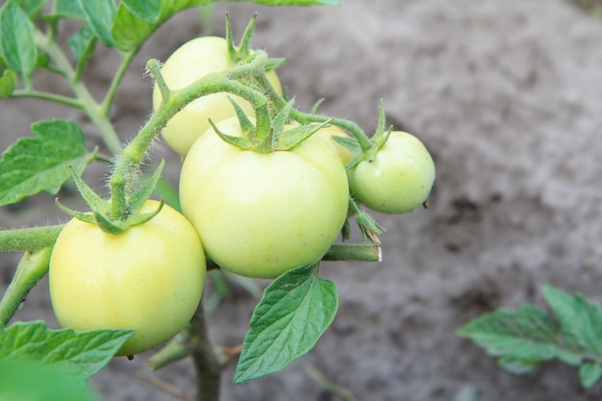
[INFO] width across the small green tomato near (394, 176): 3.6 cm
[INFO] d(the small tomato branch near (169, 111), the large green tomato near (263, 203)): 5.2 cm
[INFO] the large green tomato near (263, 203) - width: 6.3 cm
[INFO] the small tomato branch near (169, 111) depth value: 38.1 cm
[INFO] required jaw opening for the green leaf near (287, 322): 2.7 cm
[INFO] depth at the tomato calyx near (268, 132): 37.8 cm
